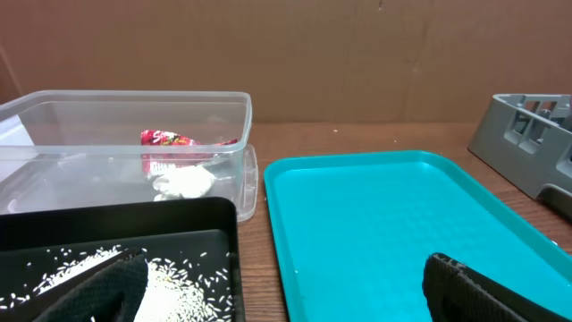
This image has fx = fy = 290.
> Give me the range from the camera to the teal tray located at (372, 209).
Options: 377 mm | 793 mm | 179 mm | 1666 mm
377 mm
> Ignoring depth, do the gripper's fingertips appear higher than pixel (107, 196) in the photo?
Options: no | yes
no
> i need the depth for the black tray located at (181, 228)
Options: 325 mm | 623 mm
325 mm
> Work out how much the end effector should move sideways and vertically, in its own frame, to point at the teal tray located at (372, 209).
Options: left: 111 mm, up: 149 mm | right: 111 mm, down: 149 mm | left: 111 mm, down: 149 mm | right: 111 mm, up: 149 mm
right: 111 mm, down: 149 mm
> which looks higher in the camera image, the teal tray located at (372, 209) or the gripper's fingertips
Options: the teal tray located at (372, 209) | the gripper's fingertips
the teal tray located at (372, 209)
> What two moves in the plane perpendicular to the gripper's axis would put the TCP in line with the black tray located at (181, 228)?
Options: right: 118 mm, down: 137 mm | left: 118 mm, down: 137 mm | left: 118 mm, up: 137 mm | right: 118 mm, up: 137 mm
left: 118 mm, down: 137 mm
